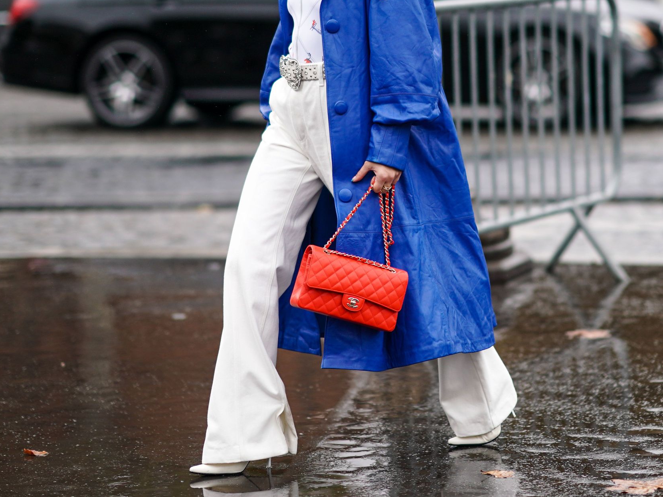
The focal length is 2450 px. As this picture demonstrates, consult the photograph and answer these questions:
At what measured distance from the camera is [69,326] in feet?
35.0

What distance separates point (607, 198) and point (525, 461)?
5.12 metres

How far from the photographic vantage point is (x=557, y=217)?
15770 millimetres

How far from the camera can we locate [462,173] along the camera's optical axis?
23.7 ft

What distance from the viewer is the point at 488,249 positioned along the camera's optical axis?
12.2m

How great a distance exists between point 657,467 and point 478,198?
15.7 ft

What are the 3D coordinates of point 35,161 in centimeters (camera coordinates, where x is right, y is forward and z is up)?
(-246, 2036, 72)

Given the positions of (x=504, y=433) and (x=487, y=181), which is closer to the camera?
(x=504, y=433)

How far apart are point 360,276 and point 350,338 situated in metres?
0.26

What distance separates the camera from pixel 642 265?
12598 millimetres

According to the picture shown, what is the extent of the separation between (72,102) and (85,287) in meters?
17.6

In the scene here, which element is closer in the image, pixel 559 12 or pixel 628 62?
pixel 559 12

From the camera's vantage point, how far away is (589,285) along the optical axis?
11874 mm

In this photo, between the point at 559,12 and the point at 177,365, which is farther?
the point at 559,12

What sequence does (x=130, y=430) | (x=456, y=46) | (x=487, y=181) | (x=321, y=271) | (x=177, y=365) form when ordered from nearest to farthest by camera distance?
(x=321, y=271) → (x=130, y=430) → (x=177, y=365) → (x=456, y=46) → (x=487, y=181)

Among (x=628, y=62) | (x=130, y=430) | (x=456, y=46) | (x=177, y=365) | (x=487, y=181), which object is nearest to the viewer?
(x=130, y=430)

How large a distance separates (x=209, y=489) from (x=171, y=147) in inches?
599

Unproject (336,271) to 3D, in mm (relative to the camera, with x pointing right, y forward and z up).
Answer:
(13, 6723, -62)

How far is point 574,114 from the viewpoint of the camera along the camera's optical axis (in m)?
12.3

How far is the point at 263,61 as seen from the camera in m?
23.2

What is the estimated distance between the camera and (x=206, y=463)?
697 cm

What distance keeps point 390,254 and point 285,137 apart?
0.46 metres

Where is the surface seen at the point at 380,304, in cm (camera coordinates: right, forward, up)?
(13, 675, -16)
